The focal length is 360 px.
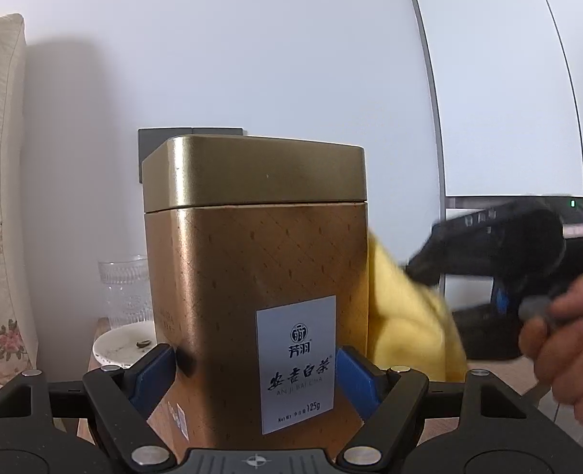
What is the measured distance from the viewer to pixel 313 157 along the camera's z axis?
13.8 cm

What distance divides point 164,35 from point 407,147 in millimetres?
648

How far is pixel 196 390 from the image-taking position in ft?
0.411

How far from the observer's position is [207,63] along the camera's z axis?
74.7 centimetres

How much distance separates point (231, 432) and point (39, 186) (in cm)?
73.0

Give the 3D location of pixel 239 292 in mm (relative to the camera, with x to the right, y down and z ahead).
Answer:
(-18, 19, 127)

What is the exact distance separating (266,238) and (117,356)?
17.84 inches

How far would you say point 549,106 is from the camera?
628 mm

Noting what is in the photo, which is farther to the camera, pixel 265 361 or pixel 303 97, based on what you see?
pixel 303 97

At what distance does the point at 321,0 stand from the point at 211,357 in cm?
98.4

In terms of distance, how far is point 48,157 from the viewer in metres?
0.633

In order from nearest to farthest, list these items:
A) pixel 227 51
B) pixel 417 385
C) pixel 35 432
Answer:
pixel 35 432 < pixel 417 385 < pixel 227 51

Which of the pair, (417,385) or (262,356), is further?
(262,356)

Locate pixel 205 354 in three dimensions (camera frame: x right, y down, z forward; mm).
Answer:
(-30, 41, 123)

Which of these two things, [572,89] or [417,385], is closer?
[417,385]

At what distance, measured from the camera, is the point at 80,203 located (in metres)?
0.663

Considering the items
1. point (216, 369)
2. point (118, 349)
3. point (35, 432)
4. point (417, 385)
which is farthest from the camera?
point (118, 349)

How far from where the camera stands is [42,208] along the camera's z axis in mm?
633

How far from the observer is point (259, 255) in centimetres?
13.0

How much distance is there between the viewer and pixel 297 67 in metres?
0.814

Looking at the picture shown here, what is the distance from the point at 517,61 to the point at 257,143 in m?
0.864

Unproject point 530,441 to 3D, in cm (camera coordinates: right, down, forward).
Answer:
(5.2, 4.2, 5.8)

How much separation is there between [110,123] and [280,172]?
2.286 ft
